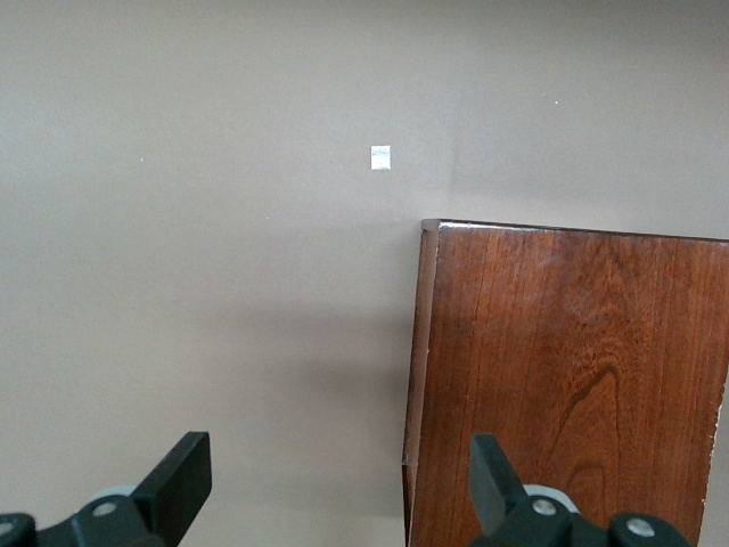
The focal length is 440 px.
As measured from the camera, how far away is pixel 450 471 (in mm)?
391

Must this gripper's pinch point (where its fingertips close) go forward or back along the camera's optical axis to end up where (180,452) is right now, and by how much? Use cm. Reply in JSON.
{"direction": "back", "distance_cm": 3.0}

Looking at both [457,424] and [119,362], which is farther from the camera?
[119,362]

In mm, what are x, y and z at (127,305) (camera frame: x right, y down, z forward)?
(-329, 37, 600)

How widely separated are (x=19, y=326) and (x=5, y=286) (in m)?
0.058

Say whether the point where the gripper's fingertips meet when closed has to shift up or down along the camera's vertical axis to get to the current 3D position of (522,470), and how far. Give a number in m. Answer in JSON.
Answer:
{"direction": "down", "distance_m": 0.107}

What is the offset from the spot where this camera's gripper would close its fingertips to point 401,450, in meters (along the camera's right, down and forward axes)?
(0.057, 0.176, 0.445)

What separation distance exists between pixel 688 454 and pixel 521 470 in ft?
0.476

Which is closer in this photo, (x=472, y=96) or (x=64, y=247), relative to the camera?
(x=472, y=96)

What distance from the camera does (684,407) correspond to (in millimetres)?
377

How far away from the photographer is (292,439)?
614 millimetres

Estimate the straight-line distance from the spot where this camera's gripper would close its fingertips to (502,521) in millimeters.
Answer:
69

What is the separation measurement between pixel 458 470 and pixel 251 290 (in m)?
0.347

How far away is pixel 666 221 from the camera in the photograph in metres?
0.563

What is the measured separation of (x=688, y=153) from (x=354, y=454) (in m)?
0.587

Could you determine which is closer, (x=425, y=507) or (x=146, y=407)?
(x=425, y=507)

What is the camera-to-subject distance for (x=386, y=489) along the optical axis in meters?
0.618

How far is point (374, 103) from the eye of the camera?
21.90 inches

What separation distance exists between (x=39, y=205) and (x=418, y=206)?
50.7 centimetres

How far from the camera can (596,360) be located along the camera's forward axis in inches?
14.77

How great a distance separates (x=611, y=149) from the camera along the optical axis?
0.554 meters

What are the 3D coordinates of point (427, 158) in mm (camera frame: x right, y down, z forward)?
(76, -153, 563)

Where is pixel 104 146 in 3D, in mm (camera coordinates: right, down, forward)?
(-347, -174, 575)

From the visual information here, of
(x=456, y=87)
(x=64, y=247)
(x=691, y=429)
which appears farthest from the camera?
(x=64, y=247)

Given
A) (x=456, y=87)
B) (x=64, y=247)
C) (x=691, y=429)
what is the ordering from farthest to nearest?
1. (x=64, y=247)
2. (x=456, y=87)
3. (x=691, y=429)

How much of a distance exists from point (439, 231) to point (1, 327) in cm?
62.8

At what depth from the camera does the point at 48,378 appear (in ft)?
2.022
